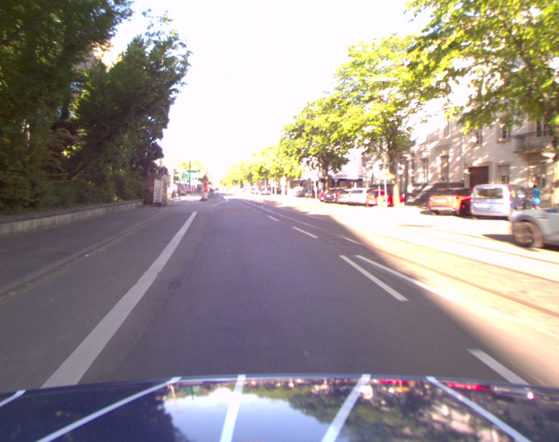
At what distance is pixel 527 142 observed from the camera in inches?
925

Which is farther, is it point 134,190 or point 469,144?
point 469,144

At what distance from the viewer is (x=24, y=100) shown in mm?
8791

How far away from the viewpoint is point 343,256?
8860mm

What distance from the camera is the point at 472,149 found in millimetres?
28250

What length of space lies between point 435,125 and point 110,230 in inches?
1131

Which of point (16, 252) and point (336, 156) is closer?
point (16, 252)

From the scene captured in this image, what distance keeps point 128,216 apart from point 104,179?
2.31 metres

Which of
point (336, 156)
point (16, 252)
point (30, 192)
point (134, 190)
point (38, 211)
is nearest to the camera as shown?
point (16, 252)

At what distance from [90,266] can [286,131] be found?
35.5m

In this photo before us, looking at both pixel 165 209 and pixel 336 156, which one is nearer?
pixel 165 209

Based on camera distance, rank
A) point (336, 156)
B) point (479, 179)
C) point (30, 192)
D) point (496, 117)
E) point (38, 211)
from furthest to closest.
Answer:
1. point (336, 156)
2. point (479, 179)
3. point (496, 117)
4. point (38, 211)
5. point (30, 192)

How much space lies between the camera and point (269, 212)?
24.5 m

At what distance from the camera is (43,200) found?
12.0 meters

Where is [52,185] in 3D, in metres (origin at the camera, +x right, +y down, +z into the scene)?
(-8.15, -1.27, 12.27)

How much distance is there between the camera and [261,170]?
78.7 metres

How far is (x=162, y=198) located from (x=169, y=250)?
20.3 metres

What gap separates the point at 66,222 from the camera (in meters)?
12.8

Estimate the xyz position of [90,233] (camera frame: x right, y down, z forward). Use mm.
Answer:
(-6531, 397, 12028)

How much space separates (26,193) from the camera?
417 inches

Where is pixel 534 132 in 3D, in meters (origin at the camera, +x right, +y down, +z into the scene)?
(14.88, -5.37, 23.18)

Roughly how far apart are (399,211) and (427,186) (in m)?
7.83

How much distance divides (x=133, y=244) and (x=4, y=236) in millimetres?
3331
